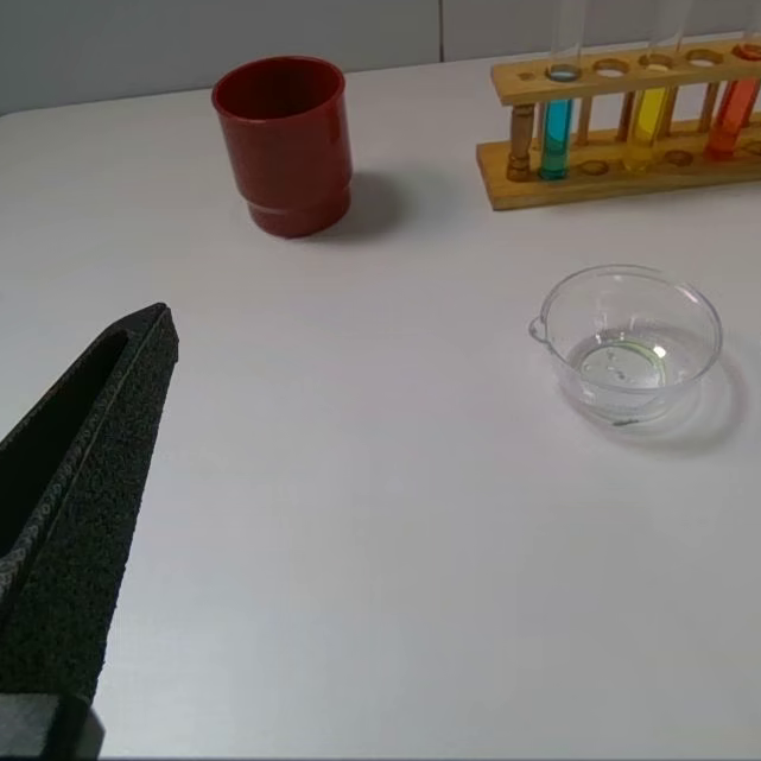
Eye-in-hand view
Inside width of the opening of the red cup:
0.077 metres
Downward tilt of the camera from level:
50°
